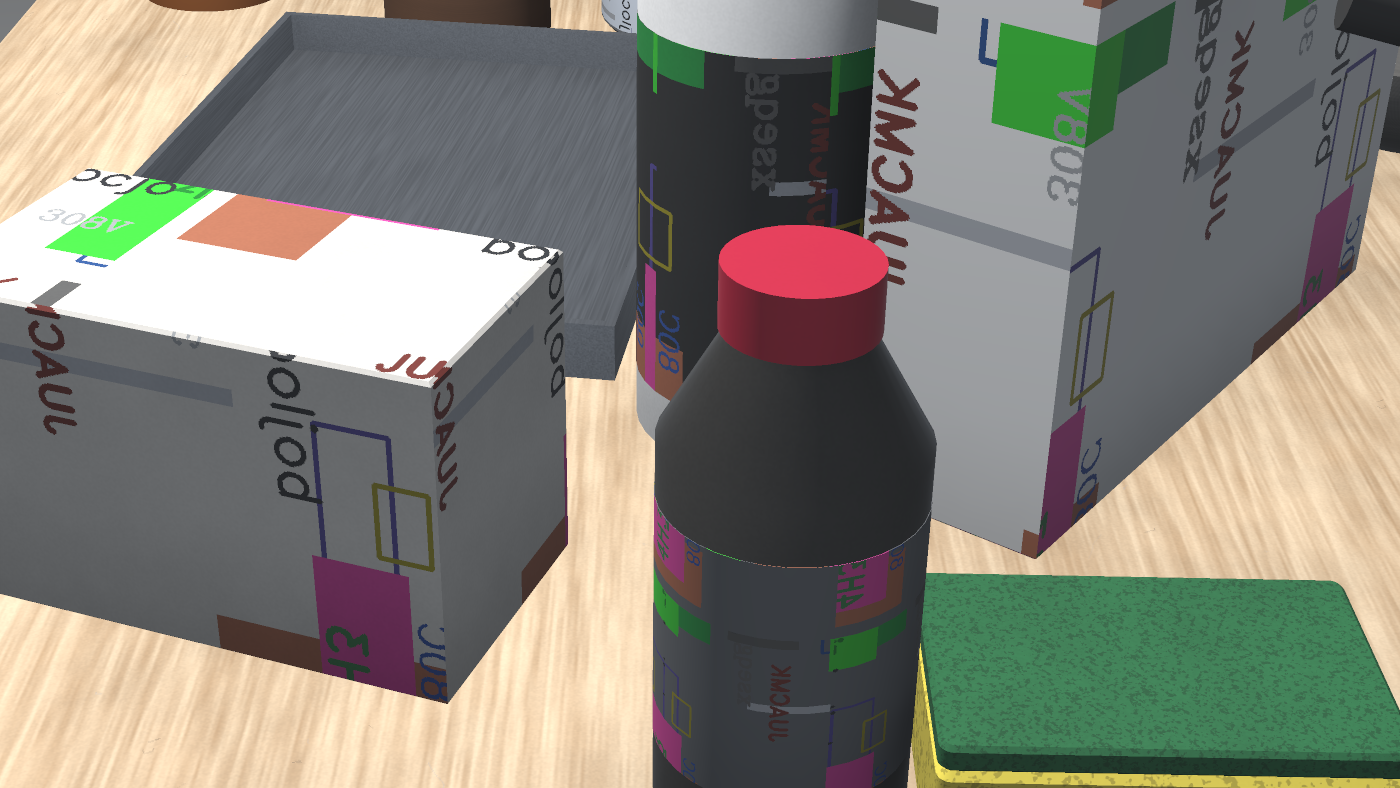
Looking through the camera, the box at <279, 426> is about 418 mm away.
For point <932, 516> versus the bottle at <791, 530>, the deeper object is point <932, 516>.
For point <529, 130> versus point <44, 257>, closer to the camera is point <44, 257>.
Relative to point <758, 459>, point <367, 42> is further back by 414 mm.
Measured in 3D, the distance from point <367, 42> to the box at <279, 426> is 383 mm.
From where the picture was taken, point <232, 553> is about 440 mm away.
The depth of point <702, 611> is 375 mm.
